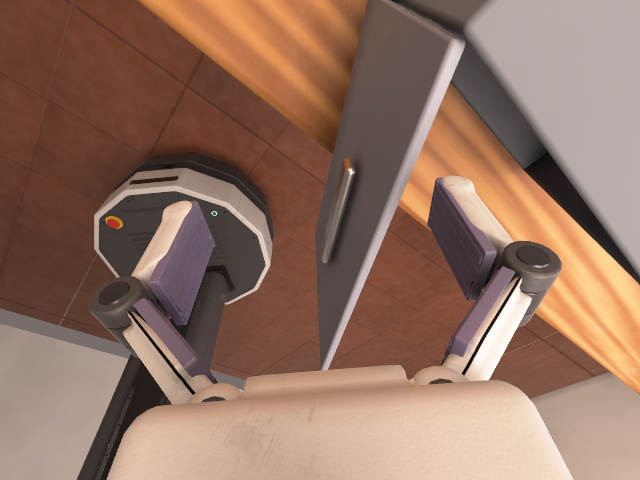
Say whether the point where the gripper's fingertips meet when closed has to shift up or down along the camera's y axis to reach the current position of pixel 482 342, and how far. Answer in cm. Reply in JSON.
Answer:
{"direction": "down", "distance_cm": 3.6}

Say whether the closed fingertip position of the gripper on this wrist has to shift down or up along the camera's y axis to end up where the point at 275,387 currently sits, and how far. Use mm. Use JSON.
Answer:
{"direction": "down", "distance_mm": 41}

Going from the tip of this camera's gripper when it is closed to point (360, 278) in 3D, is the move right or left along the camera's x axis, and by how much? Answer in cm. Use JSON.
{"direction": "right", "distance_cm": 2.4}

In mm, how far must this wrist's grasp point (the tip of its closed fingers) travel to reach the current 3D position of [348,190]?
79

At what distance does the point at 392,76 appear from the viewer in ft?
0.511

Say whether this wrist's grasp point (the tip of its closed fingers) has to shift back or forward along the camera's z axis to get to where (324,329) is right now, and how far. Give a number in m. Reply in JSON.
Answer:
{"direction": "forward", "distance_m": 0.122}

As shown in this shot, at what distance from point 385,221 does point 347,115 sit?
142mm

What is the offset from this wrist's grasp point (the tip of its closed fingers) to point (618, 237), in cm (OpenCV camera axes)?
(15.2, 1.1, 2.4)

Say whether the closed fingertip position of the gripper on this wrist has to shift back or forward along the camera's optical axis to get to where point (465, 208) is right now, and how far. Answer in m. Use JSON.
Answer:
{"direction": "back", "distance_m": 0.027}

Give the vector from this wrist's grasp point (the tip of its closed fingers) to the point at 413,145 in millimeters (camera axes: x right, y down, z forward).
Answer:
(38, -25, -10)

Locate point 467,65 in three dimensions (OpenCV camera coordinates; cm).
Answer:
(12.3, -14.5, 26.2)

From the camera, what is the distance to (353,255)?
0.631 ft

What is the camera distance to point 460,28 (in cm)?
9.9

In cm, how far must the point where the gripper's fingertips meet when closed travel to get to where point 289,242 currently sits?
124.6

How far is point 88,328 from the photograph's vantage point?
1.754 m

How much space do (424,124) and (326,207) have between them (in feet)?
0.650

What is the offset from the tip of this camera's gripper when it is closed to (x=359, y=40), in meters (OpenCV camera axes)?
(0.031, -0.142, 0.107)

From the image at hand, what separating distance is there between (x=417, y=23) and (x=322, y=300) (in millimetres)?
212

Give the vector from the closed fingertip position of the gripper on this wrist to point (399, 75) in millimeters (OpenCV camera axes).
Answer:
(38, -64, 10)

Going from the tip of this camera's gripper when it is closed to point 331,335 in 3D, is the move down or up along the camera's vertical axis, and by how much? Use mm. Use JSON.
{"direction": "down", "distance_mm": 82}
